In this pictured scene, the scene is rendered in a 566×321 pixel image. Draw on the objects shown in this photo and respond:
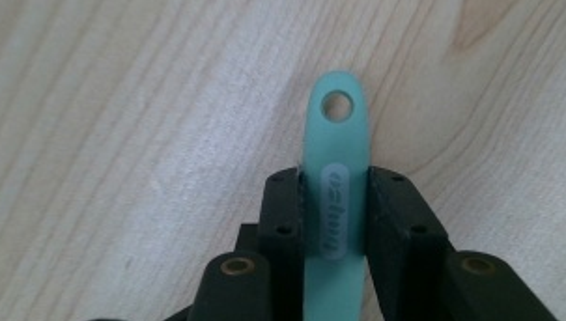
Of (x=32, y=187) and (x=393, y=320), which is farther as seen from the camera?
(x=32, y=187)

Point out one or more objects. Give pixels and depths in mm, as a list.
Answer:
- teal handle (333,236): 93 mm

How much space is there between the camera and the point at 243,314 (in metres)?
0.060

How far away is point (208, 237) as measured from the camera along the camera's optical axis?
4.71 inches

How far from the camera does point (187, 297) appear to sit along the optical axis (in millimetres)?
122

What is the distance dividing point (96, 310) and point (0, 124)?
62 mm

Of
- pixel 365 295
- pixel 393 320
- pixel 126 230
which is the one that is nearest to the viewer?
pixel 393 320

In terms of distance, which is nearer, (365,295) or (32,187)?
(365,295)

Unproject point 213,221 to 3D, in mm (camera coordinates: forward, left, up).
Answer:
(119, 20, -18)

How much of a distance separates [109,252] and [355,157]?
0.264ft

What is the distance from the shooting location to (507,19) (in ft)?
0.355

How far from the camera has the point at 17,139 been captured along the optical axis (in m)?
0.121

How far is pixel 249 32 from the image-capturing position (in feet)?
0.373

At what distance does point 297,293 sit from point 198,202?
5.4 centimetres

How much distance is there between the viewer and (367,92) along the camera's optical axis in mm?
112

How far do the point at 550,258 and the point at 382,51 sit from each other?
76 mm

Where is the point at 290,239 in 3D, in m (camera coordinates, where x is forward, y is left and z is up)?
(0.073, -0.001, -0.014)

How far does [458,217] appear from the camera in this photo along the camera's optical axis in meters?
0.114
